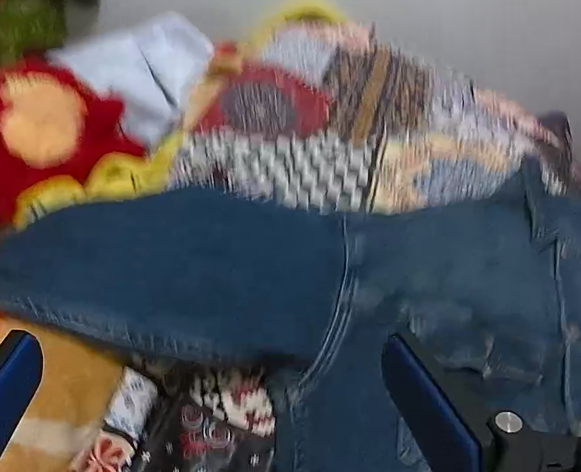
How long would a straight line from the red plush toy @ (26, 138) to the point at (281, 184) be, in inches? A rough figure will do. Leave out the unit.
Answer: 12
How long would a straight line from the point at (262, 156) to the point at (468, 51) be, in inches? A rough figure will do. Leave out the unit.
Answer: 55
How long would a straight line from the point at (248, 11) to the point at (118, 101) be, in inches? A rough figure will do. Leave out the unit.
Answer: 42
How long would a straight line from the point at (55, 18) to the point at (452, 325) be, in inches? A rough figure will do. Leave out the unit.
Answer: 66
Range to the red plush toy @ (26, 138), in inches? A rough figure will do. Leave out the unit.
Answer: 16
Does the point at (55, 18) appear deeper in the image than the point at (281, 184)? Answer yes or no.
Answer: yes
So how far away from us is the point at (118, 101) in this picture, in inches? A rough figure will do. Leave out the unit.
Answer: 21
